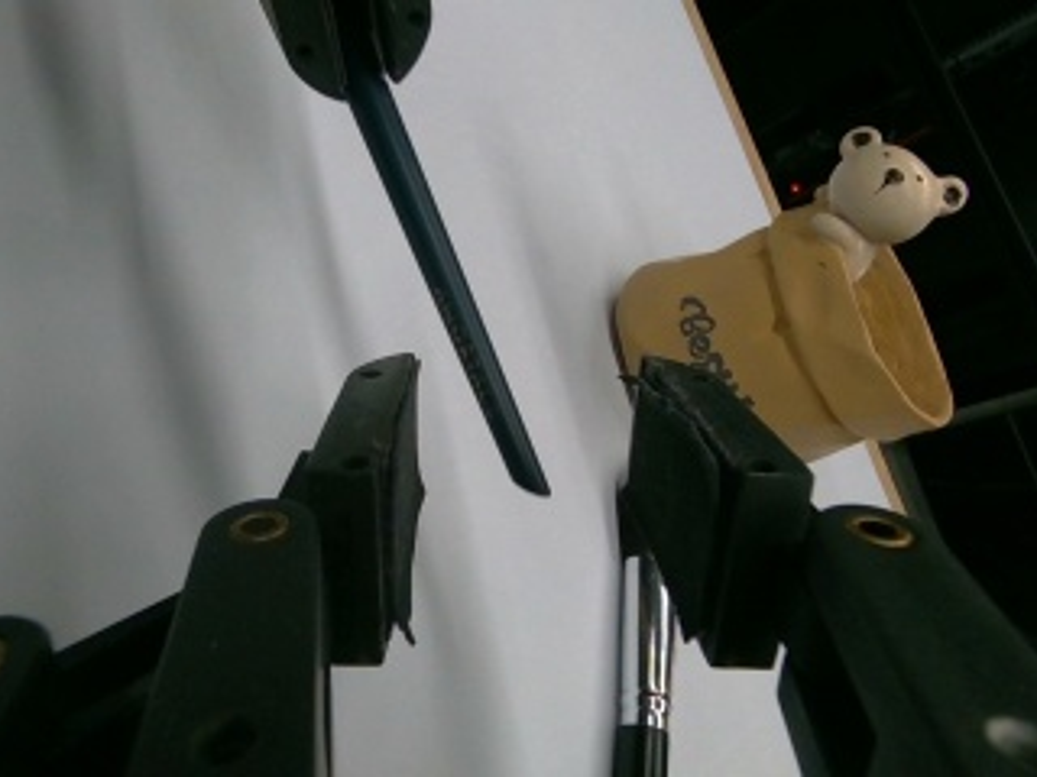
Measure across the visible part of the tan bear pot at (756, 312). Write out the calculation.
Physical span ~ 7.0 cm
Edge pixels: (741, 240), (814, 458)
Span in pixels = sqrt((814 - 741)**2 + (458 - 240)**2) = 230 px
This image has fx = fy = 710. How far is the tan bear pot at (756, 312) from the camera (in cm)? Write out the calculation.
Depth = focal length * physical span / span in pixels = 710 * 7.0 / 230 = 21.6 cm
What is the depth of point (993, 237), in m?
0.929
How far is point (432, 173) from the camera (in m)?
0.213
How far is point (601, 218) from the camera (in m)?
0.275
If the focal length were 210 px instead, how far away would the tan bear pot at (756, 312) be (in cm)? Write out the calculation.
Depth = focal length * physical span / span in pixels = 210 * 7.0 / 230 = 6.4 cm
